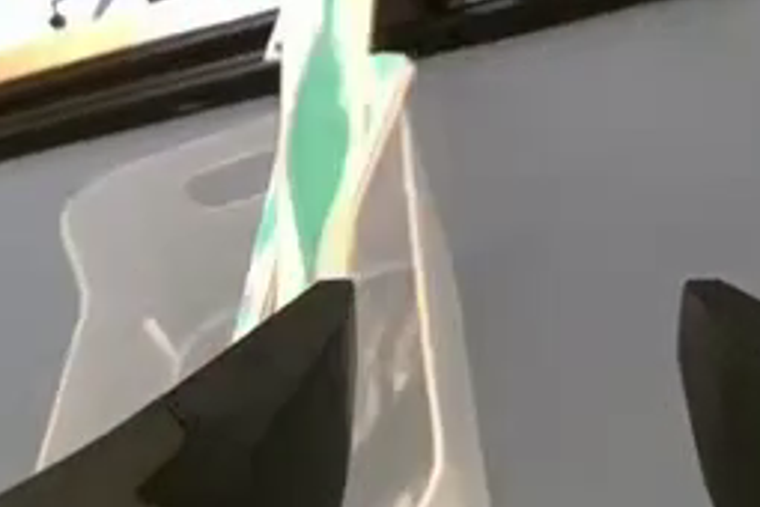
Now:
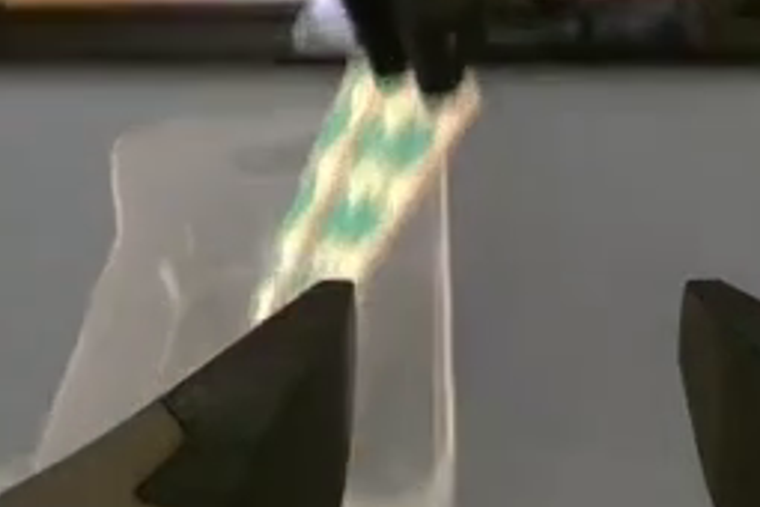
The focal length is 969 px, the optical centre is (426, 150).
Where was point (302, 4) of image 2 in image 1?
[272, 24]
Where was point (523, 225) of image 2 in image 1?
[529, 195]
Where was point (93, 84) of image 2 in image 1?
[75, 156]
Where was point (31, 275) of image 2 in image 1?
[25, 364]
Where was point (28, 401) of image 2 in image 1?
hidden
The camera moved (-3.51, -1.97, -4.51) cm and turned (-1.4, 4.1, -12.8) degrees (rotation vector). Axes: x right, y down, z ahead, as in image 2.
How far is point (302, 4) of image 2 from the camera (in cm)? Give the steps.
In image 1: (272, 24)
Lens distortion: small
Without the rotation = (272, 24) rotated by (1.4, -4.1, 12.8) degrees = (235, -41)
Parallax in x = 235 - 302 = -67 px
Pixels from centre = 235 - 426 = -191 px
Depth = (focal length · move right - pixels from centre · move ahead) / parallax = (969 · (-3.51) - (-191) · (-4.51)) / (-67) = (-3401.19 - 861.41) / (-67) = -4262.6 / (-67) = 63.6 cm
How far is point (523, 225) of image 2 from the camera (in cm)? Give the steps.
In image 1: (529, 195)
Lens distortion: small
Without the rotation = (529, 195) rotated by (1.4, -4.1, 12.8) degrees = (450, 185)
Parallax in x = 450 - 523 = -73 px
Pixels from centre = 450 - 426 = 24 px
Depth = (focal length · move right - pixels from centre · move ahead) / parallax = (969 · (-3.51) - 24 · (-4.51)) / (-73) = (-3401.19 - (-108.24)) / (-73) = -3292.95 / (-73) = 45.1 cm
